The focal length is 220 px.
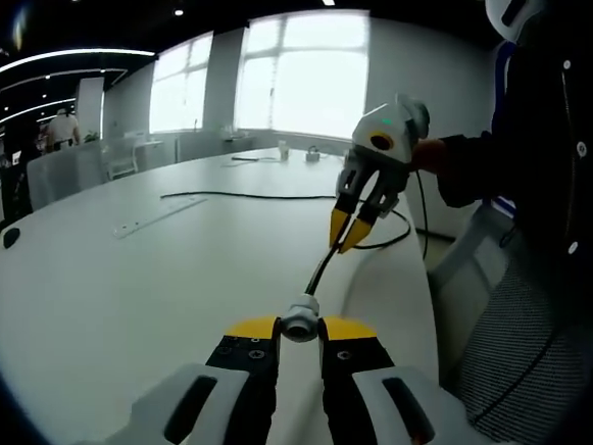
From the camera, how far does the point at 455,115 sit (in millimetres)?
1624

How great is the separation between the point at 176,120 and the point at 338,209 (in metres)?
4.184

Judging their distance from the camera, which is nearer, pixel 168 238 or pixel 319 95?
pixel 168 238

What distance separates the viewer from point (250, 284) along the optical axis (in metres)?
0.293

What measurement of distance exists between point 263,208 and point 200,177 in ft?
1.452

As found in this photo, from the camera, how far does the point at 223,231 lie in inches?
16.83

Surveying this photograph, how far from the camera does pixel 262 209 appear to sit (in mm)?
553

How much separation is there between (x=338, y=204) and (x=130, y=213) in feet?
1.731

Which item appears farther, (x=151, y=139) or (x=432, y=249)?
(x=151, y=139)

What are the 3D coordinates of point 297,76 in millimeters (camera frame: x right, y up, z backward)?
(9, 1815, -2236)

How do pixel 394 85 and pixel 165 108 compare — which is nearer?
pixel 394 85

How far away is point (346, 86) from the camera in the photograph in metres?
2.072

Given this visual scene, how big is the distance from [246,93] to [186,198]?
2678mm

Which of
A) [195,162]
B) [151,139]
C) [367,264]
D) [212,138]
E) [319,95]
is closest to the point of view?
[367,264]

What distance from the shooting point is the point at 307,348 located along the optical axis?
20.5 cm

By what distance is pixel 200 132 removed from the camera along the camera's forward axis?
8.956 ft

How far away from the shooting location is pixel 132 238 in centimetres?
35.1

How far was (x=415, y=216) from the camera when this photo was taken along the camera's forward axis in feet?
7.444

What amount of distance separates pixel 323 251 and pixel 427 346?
0.246 meters

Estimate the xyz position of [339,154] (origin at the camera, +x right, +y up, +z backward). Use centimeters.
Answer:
(49.3, 78.2, -237.0)

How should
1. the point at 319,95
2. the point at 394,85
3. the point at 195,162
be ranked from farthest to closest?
the point at 319,95, the point at 394,85, the point at 195,162

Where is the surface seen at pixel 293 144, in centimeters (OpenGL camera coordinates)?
(-3.9, 97.0, -256.5)

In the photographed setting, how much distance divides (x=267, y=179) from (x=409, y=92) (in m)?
2.011
